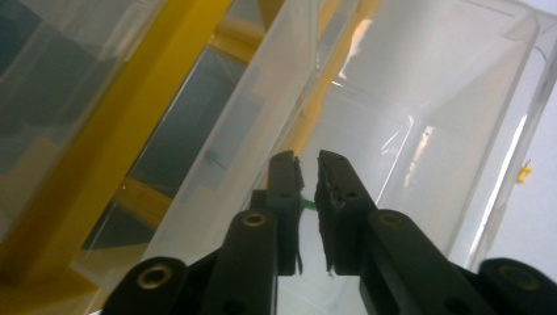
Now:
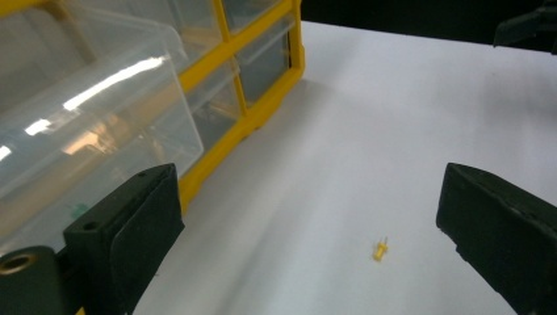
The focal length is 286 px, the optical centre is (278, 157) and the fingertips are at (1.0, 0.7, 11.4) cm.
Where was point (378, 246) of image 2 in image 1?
[520, 169]
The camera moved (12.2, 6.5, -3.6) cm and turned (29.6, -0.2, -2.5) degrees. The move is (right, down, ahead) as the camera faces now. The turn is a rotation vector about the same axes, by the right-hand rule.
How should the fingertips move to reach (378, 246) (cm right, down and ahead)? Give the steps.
Same point in image 1: (520, 169)
Lens distortion: small
With the camera's turn undone = (520, 169) rotated by (-29.6, 0.2, 2.5) degrees = (564, 350)
Disparity in x = 564 − 378 = 186 px
Pixels from centre = 564 − 278 = 286 px
Depth = (focal length × move right − pixels from centre × move ahead) ÷ disparity = (286 × 12.2 − 286 × (-3.6)) ÷ 186 = (3489.2 − (-1029.6)) ÷ 186 = 4518.8 ÷ 186 = 24.3 cm
Right of the camera ≈ 8.6 cm
Down from the camera ≈ 7.7 cm
From the fingertips = (right, down, depth) − fingertips = (8.6, 7.7, 24.3) − (1.0, 0.7, 11.4) = (7.6, 7.0, 12.9) cm
Between the fingers? no
